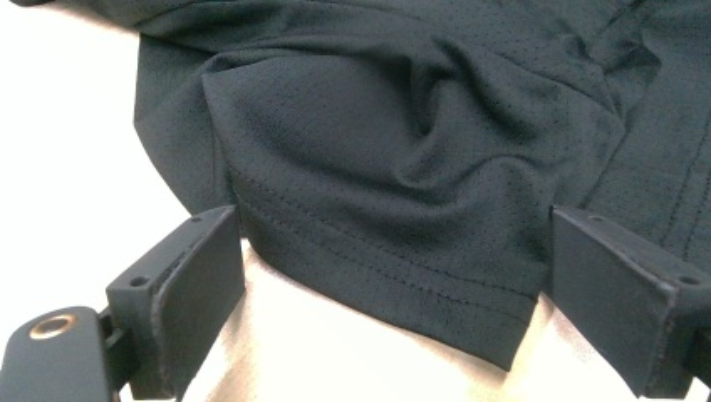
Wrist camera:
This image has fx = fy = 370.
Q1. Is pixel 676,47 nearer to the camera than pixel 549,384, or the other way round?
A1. pixel 549,384

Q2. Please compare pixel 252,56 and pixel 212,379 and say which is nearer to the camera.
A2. pixel 212,379

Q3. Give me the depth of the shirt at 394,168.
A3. 93 mm

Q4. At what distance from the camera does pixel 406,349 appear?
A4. 82 mm

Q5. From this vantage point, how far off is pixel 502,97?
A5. 92 mm

